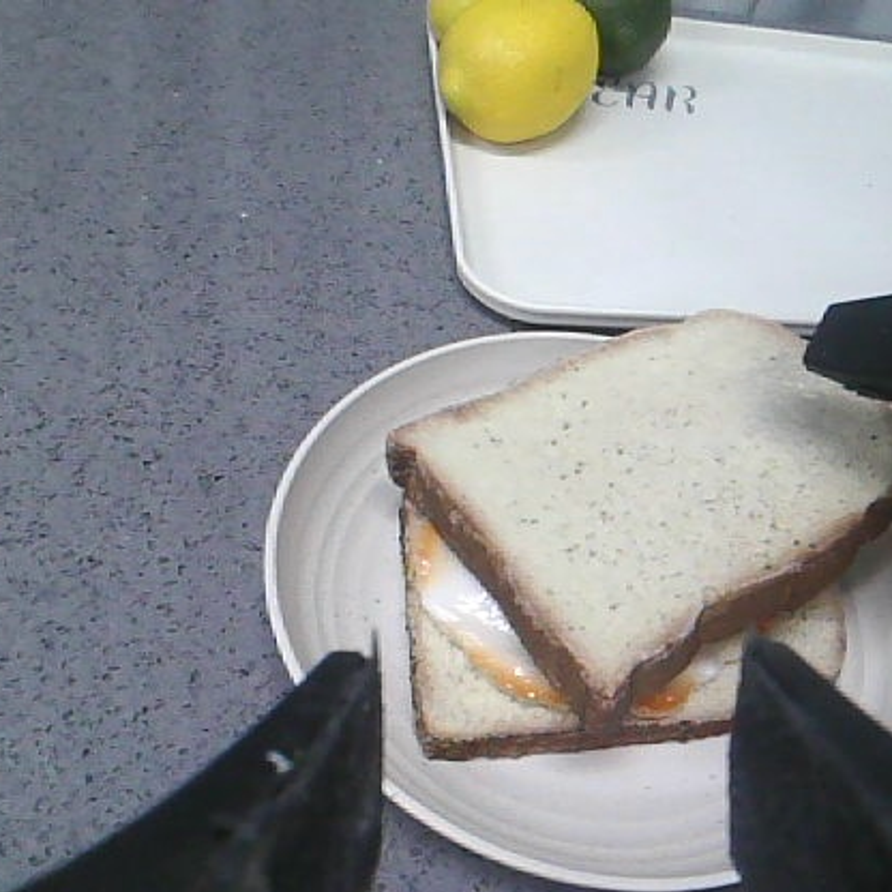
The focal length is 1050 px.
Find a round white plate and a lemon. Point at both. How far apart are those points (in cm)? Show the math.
Round white plate: pixel (629, 815), depth ≈ 28.6 cm
Lemon: pixel (515, 58), depth ≈ 46.3 cm
Difference across the image ≈ 27.6 cm
Depth difference = 46.3 - 28.6 = 17.7 cm
Straight-line distance = √(difference across the image² + depth difference²) = √(27.6² + 17.7²) = 32.8 cm
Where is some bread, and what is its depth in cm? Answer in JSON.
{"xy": [663, 492], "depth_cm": 30.4}
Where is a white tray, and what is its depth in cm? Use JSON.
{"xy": [800, 172], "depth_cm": 53.6}
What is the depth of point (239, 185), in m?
0.448
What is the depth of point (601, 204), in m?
0.484
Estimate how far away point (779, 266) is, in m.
0.477
